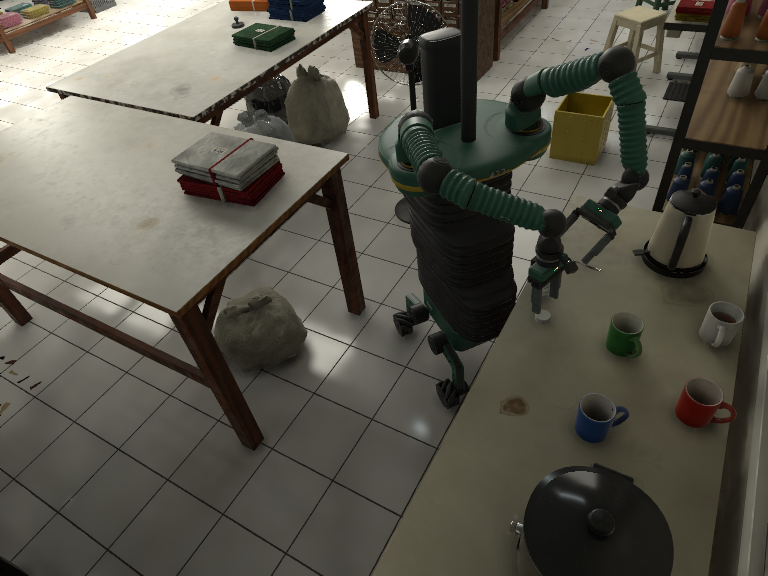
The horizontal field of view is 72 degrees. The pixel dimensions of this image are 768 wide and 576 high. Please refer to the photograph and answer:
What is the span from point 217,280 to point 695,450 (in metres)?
1.393

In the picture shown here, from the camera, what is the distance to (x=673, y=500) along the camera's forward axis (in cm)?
113.0

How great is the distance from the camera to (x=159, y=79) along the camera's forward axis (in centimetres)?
309.3

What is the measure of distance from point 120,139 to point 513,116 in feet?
5.964

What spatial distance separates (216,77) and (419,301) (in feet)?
5.863

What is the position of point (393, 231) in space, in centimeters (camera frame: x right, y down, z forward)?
(5.8, -34.2, 321.8)

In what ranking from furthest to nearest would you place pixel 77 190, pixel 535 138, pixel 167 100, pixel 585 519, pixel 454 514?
pixel 167 100
pixel 77 190
pixel 535 138
pixel 454 514
pixel 585 519

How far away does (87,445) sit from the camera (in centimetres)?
235.0

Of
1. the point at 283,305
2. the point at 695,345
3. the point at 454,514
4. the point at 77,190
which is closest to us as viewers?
the point at 454,514

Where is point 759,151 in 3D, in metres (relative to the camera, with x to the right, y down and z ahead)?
(1.284, -0.467, 1.816)

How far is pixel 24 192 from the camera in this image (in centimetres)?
220.4

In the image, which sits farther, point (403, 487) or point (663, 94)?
point (663, 94)

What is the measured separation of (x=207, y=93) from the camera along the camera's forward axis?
2.873m

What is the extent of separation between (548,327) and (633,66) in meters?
0.723

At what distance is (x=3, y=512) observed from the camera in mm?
2162

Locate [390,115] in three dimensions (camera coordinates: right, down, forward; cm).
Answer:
(5.3, -140.0, 430.9)

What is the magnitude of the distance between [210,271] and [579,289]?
115.4cm

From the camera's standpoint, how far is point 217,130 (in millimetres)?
2430

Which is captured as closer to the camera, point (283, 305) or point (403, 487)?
point (403, 487)

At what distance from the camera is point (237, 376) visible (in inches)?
100.05

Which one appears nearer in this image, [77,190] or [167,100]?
[77,190]

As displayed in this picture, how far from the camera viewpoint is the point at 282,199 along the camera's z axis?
196.7 centimetres

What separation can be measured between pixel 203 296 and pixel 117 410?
1111 millimetres
